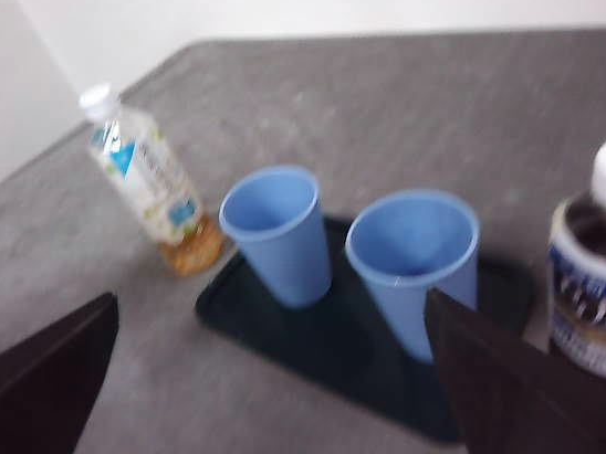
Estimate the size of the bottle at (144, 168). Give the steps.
True size ≈ 20.9 cm
Opposite edges: (88, 89), (212, 263)
Size in pixels = √((212 − 88)² + (263 − 89)²) = 214 px
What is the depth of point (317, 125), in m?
0.66
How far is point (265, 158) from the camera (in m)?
0.64
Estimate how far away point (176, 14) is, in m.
1.03
